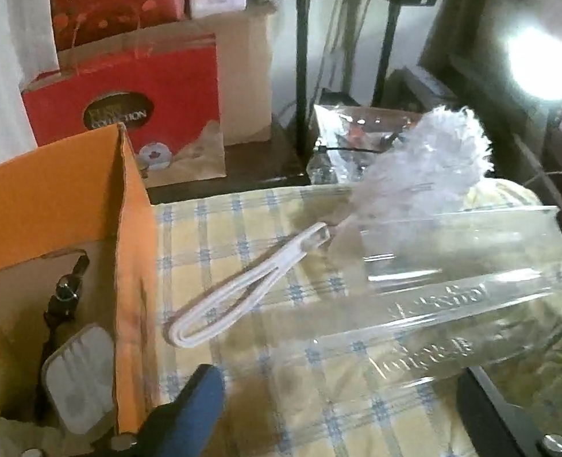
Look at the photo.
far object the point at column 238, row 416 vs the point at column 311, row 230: point at column 311, row 230
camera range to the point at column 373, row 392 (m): 0.18
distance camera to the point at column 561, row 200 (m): 0.42
